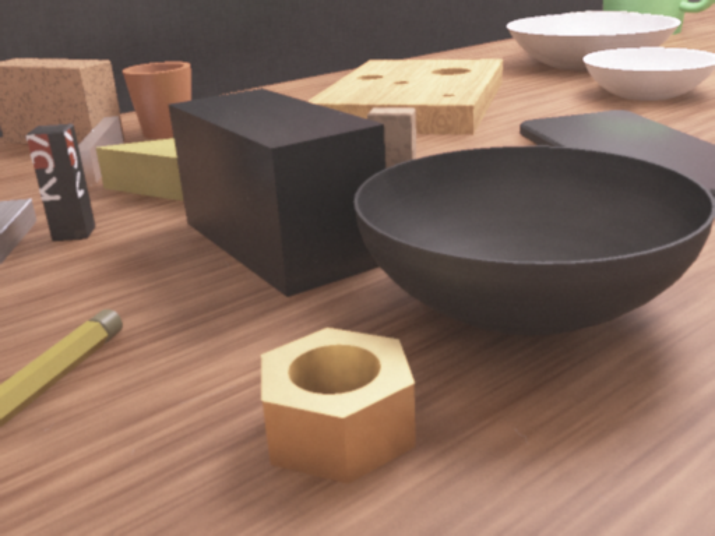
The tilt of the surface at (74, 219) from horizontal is 90 deg.
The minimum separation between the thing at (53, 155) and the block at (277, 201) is 0.04 m.
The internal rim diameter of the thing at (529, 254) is 0.11 m.
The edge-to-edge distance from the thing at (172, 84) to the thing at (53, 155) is 0.17 m.
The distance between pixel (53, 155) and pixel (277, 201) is 0.13 m.
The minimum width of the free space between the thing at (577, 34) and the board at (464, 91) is 0.04 m.
